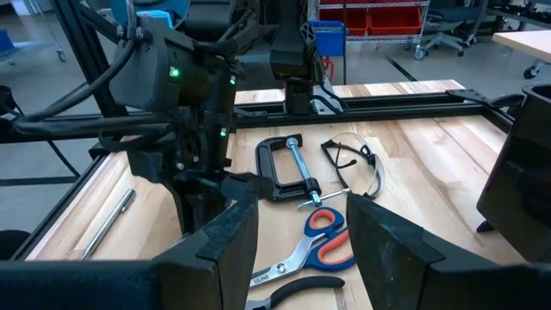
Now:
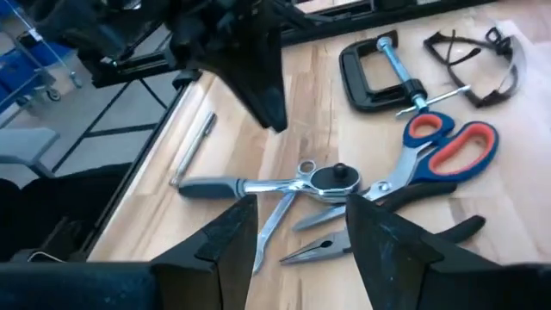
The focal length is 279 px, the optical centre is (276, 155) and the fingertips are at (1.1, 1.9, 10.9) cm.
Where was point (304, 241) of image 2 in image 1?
out of view
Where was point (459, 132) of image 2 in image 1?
[345, 228]
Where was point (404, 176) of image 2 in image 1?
[298, 260]
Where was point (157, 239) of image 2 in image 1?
out of view
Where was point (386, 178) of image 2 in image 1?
[283, 261]
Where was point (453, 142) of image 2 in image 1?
[339, 236]
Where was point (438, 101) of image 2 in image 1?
[329, 197]
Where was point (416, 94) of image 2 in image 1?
[313, 190]
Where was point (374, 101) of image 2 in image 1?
[281, 193]
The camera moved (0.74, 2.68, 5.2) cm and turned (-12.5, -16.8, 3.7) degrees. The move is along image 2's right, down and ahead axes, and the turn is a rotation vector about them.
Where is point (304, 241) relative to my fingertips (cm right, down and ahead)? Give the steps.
Match in image 1: out of view, so can't triangulate
Depth by eye: about 24.3 cm
Right of the camera = (x - centre x) * depth / focal length = (304 - 276) * 24.3 / 279 = 2.4 cm
Down from the camera = (y - centre y) * depth / focal length = (241 - 155) * 24.3 / 279 = 7.5 cm
Offset = (right, down, depth) - fingertips = (2.4, 7.5, 24.3) - (1.1, 1.9, 10.9) = (1.3, 5.6, 13.4) cm
Between the fingers? no
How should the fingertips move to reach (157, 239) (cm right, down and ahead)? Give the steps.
Match in image 1: out of view, so can't triangulate
Depth by eye: about 29.2 cm
Right of the camera = (x - centre x) * depth / focal length = (157 - 276) * 29.2 / 279 = -12.5 cm
Down from the camera = (y - centre y) * depth / focal length = (239 - 155) * 29.2 / 279 = 8.8 cm
Offset = (right, down, depth) - fingertips = (-12.5, 8.8, 29.2) - (1.1, 1.9, 10.9) = (-13.6, 6.9, 18.3) cm
Between the fingers? no
